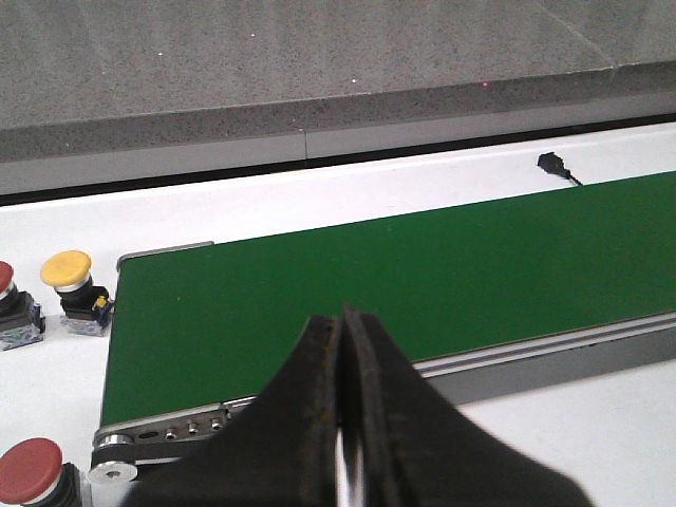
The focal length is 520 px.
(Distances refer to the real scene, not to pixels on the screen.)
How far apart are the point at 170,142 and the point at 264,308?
283mm

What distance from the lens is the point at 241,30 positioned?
2.350 feet

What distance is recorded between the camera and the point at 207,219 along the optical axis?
574 mm

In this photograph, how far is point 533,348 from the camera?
1.222 feet

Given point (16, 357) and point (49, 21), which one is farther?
point (49, 21)

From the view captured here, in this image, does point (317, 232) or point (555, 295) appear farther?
point (317, 232)

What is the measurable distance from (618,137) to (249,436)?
0.722 m

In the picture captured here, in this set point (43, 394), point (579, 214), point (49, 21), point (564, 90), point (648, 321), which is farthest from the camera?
point (49, 21)

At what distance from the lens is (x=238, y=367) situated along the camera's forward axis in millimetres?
355

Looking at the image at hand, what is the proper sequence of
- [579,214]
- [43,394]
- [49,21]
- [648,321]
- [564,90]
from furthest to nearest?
1. [49,21]
2. [564,90]
3. [579,214]
4. [43,394]
5. [648,321]

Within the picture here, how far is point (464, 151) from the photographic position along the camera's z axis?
0.657 metres

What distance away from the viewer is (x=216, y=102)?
0.568m

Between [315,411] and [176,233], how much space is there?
0.509m

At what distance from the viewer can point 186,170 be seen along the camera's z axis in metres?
0.619

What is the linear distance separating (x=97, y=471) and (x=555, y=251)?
363mm

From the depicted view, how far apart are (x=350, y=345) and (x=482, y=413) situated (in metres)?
0.332

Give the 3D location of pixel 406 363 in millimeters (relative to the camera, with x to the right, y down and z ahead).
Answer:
(12, 24, 93)

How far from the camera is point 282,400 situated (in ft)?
0.262

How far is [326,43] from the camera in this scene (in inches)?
26.73

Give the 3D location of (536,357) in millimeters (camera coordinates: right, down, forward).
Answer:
(144, 93, 381)

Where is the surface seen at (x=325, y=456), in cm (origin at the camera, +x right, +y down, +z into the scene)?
(-0.2, 3.1, 7.0)

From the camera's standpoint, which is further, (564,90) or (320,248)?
(564,90)

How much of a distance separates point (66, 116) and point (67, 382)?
282 mm
